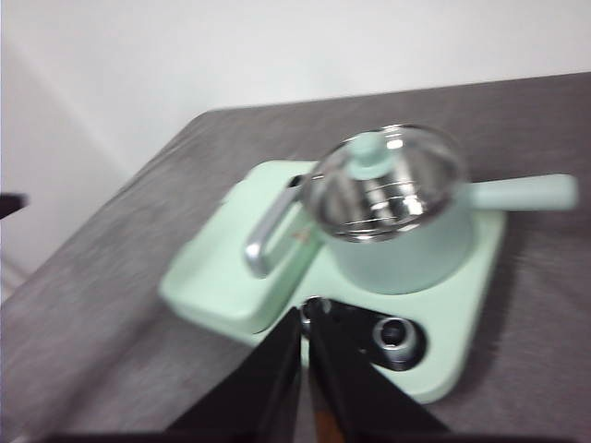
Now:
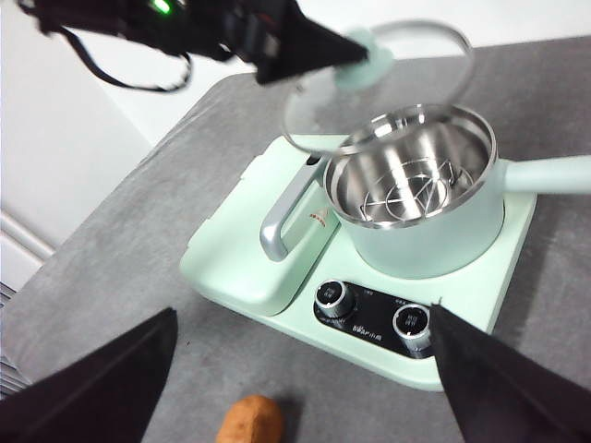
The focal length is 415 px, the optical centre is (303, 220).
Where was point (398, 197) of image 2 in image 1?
[377, 216]
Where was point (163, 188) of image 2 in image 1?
[143, 214]
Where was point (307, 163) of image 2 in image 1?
[289, 185]
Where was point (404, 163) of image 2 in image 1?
[382, 186]
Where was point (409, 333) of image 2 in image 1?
[391, 345]
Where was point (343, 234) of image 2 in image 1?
[324, 253]
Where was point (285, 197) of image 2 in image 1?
[269, 217]
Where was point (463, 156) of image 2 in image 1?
[435, 179]
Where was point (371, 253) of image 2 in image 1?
[352, 269]
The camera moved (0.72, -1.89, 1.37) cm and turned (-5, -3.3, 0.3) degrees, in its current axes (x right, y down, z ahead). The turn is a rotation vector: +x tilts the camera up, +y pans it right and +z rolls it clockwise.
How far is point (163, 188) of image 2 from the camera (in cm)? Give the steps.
Same point in image 1: (143, 214)
Lens distortion: small
Without the rotation = (143, 214) rotated by (5, 3.3, -0.3) degrees = (169, 179)
Disparity in y = 179 - 188 = -9 px, too small to triangulate
Depth by eye ≈ 83.7 cm
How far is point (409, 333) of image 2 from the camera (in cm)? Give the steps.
Same point in image 1: (391, 345)
Lens distortion: small
Without the rotation = (391, 345) rotated by (5, 3.3, -0.3) degrees = (415, 307)
Disparity in y = 307 - 333 = -26 px
Pixels from centre = 307 - 220 = 87 px
Depth = (focal length × move down - pixels from centre × move ahead) / disparity = (415 × (-1.89) - 87 × 1.37) / (-26) = (-784.35 - 119.19) / (-26) = -903.54 / (-26) = 34.8 cm
